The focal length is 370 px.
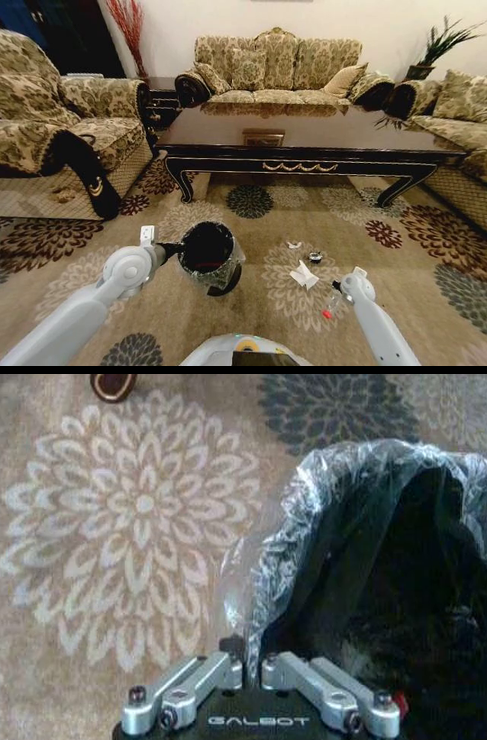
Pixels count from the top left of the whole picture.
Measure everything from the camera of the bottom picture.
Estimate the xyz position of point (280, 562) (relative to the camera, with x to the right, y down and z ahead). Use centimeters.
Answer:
(1.8, 0.2, 18.0)

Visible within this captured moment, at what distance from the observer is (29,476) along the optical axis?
591mm

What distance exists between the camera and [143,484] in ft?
2.06

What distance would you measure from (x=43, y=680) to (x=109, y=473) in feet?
0.91

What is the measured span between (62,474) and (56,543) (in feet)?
0.34

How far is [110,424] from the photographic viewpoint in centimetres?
66.7

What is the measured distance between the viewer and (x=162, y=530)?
59.8cm

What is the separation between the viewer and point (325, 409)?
0.79 m

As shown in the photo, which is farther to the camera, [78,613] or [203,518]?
[203,518]

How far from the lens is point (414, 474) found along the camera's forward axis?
214mm

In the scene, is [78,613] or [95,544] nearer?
[78,613]

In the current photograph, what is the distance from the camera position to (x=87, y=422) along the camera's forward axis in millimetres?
659

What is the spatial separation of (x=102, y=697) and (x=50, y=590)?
145 millimetres

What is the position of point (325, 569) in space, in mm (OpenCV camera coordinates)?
(50, 5, 227)

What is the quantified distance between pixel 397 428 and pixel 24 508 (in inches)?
29.61

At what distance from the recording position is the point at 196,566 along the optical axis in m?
0.58

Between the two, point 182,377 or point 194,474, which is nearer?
point 194,474
